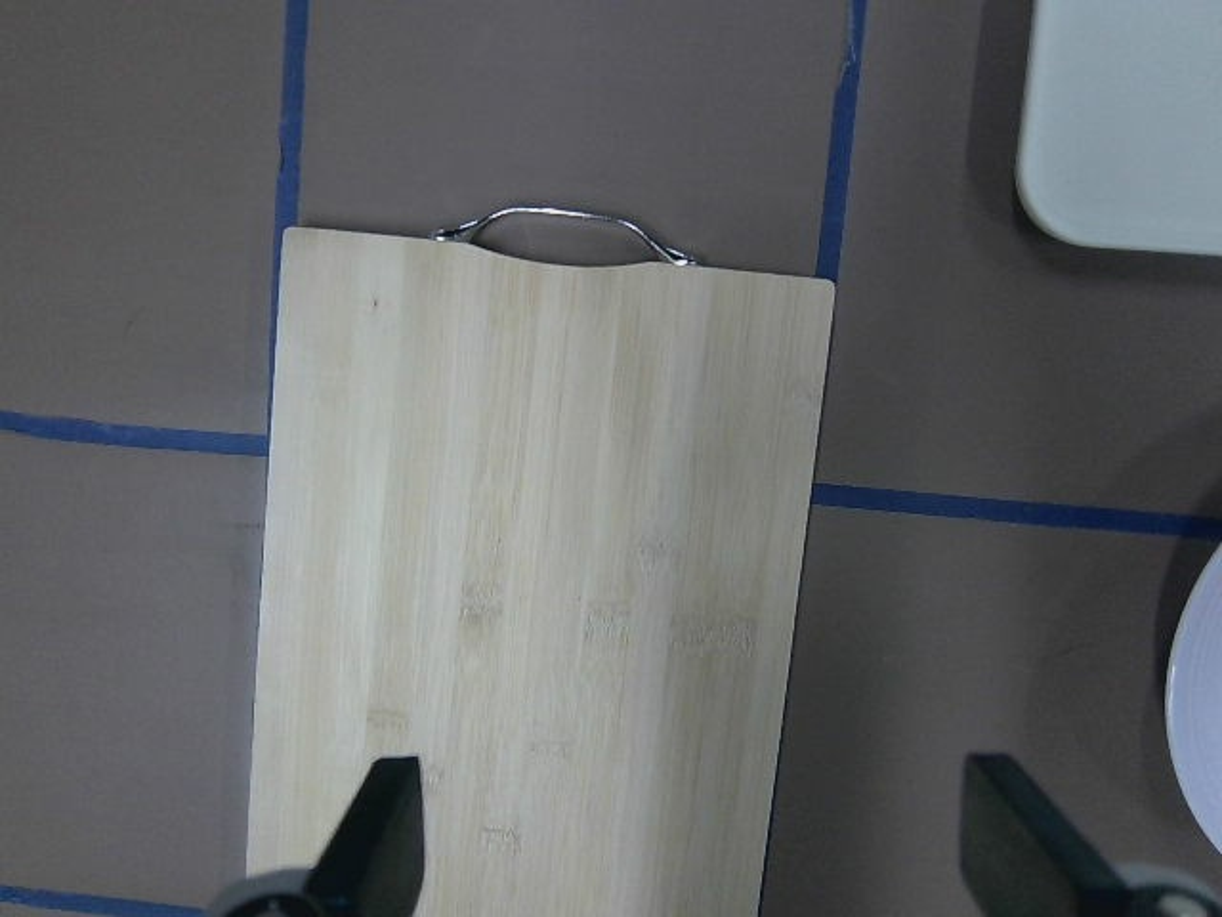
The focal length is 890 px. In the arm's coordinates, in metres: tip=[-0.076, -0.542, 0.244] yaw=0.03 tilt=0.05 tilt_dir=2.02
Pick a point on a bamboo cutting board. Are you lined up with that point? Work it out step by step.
Bamboo cutting board: pixel (541, 472)
Going straight down, the gripper lands at: (660, 555)
Offset right in the image ≈ -0.053 m
Offset up in the image ≈ 0.039 m
Image right, in the arm's axes = (cos(yaw), sin(yaw)) = (cos(0.03), sin(0.03)) = (1.000, 0.030)
Image up, in the arm's axes = (-sin(yaw), cos(yaw)) = (-0.030, 1.000)
Move = offset right × image right + offset up × image up = -0.053 × (1.000, 0.030) + 0.039 × (-0.030, 1.000) = (-0.054, 0.037) m
Target = tip + move = (-0.076, -0.542) + (-0.054, 0.037) = (-0.130, -0.505) m
Distance to move = √((-0.054)² + 0.037²) = 0.065 m
Lined up (within 0.02 m)? 0.065 ≥ 0.02, so no
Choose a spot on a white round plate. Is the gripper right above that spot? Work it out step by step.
White round plate: pixel (1194, 673)
Going straight down, the gripper lands at: (660, 555)
Offset right in the image ≈ 0.224 m
Offset up in the image ≈ -0.052 m
Image right, in the arm's axes = (cos(yaw), sin(yaw)) = (cos(0.03), sin(0.03)) = (1.000, 0.030)
Image up, in the arm's axes = (-sin(yaw), cos(yaw)) = (-0.030, 1.000)
Move = offset right × image right + offset up × image up = 0.224 × (1.000, 0.030) + (-0.052) × (-0.030, 1.000) = (0.226, -0.045) m
Target = tip + move = (-0.076, -0.542) + (0.226, -0.045) = (0.150, -0.587) m
Distance to move = √(0.226² + (-0.045)²) = 0.230 m
Lined up (within 0.02 m)? 0.230 ≥ 0.02, so no
